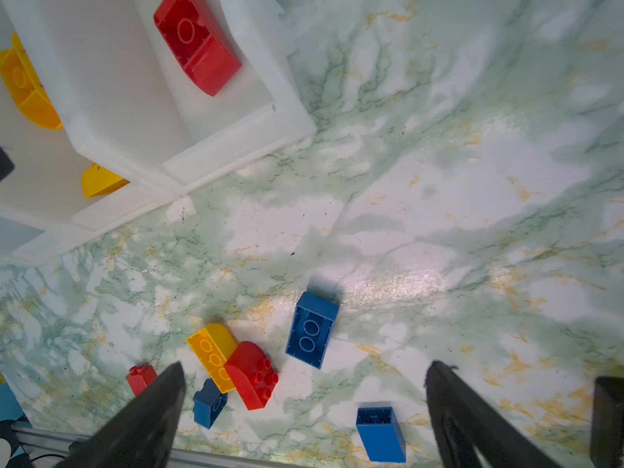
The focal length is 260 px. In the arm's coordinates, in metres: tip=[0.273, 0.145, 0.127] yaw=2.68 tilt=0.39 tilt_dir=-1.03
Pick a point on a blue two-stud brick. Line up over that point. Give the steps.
Blue two-stud brick: pixel (209, 398)
Going straight down, the gripper lands at: (350, 258)
Offset right in the picture ≈ -0.133 m
Offset up in the picture ≈ -0.152 m
Picture right, in the arm's axes = (cos(yaw), sin(yaw)) = (cos(2.68), sin(2.68)) = (-0.895, 0.445)
Picture up, in the arm's axes = (-sin(yaw), cos(yaw)) = (-0.445, -0.895)
Move = offset right × picture right + offset up × picture up = -0.133 × (-0.895, 0.445) + (-0.152) × (-0.445, -0.895) = (0.187, 0.077) m
Goal = tip + move = (0.273, 0.145) + (0.187, 0.077) = (0.460, 0.222) m
Length of the move = √(0.187² + 0.077²) = 0.202 m
Lined up before moving (within 0.02 m)? 0.202 ≥ 0.02, so no
